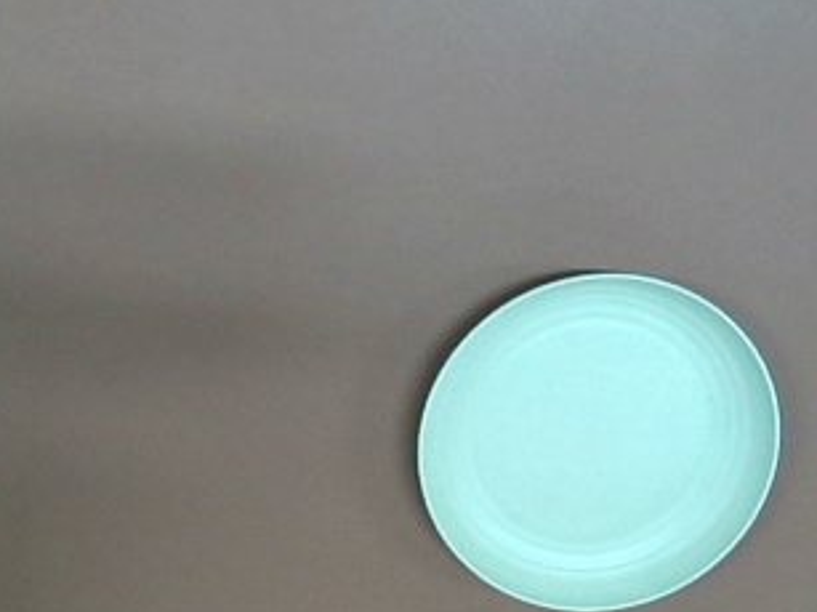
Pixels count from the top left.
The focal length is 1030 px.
Operator: If the plate @ (597, 432) were pushed to the left in the image, would it end up nearer the photo's centre?
1) no 2) yes
Robot: 2
Operator: If this photo were flipped left to right, which half would the plate @ (597, 432) appear in, right or left?
1) right 2) left
Robot: 2
